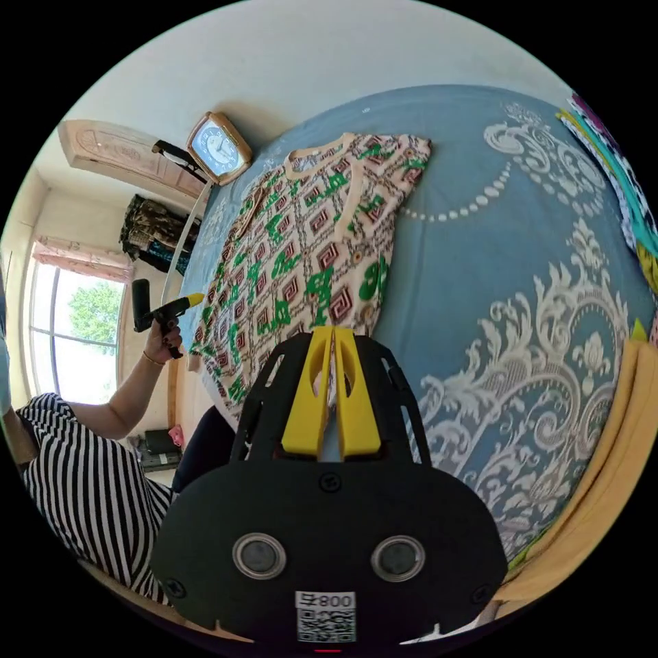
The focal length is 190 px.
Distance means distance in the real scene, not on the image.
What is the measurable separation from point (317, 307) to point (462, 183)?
12.00 inches

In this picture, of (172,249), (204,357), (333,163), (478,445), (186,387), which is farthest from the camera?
(186,387)

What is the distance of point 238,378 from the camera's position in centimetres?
40.7

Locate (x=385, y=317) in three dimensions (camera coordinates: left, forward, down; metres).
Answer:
(-0.070, 0.240, -0.021)

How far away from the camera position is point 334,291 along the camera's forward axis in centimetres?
29.0

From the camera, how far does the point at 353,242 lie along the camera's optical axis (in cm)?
27.5

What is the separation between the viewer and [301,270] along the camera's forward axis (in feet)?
1.12

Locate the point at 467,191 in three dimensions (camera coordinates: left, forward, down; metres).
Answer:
(-0.195, 0.185, -0.202)

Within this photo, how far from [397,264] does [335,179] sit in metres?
0.27

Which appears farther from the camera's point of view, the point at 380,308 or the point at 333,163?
the point at 333,163

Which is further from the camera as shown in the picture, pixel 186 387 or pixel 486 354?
pixel 186 387

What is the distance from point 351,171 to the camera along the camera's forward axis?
1.013 ft

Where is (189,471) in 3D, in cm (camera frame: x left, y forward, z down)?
(40.1, 36.3, 39.0)

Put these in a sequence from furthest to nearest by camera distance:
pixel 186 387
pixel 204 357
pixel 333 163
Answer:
pixel 186 387
pixel 204 357
pixel 333 163

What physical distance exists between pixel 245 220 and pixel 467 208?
61.9cm

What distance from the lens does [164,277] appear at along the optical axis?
230.2 centimetres

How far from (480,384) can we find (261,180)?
815 millimetres

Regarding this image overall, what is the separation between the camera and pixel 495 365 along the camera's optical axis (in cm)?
15.7

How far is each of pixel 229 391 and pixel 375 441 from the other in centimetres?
43.9

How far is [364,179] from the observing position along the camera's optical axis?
0.28 m

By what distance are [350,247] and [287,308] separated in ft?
0.51

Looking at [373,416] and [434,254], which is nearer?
[373,416]

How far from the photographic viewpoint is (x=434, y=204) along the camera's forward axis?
215mm
